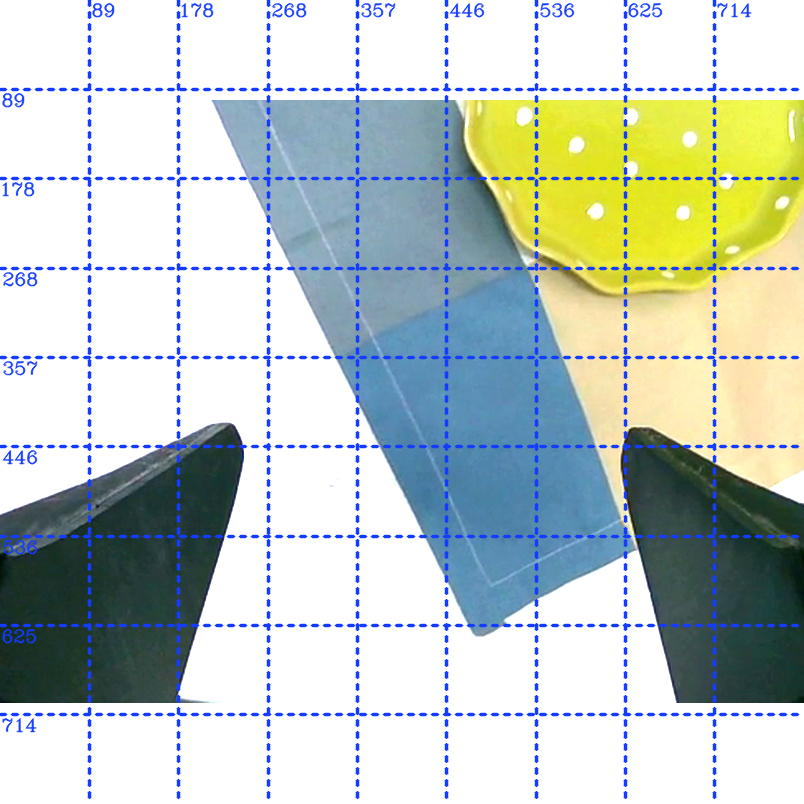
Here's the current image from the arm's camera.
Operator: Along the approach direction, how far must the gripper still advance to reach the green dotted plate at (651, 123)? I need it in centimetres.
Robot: 22.2 centimeters
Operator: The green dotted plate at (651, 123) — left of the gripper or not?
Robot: no
